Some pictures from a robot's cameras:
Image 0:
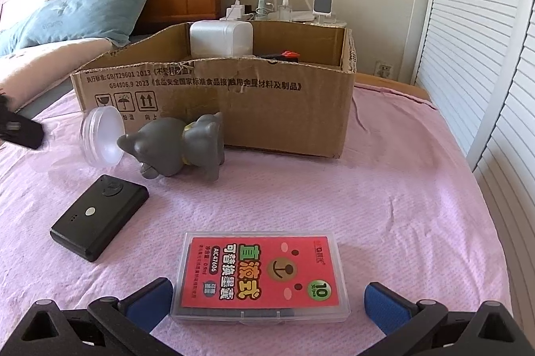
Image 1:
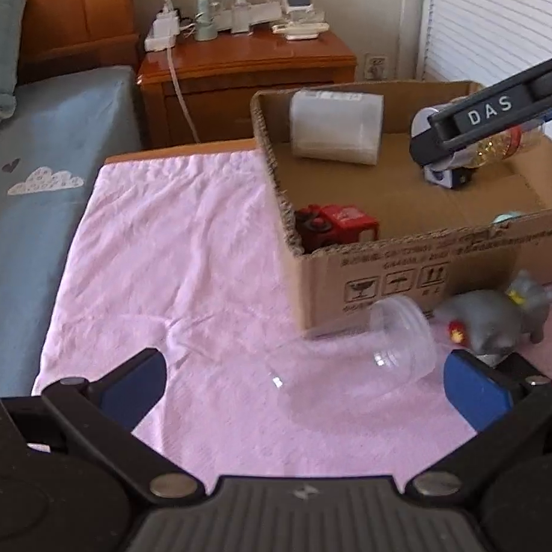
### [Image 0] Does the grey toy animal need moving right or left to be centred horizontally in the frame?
Right

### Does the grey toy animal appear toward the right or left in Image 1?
Right

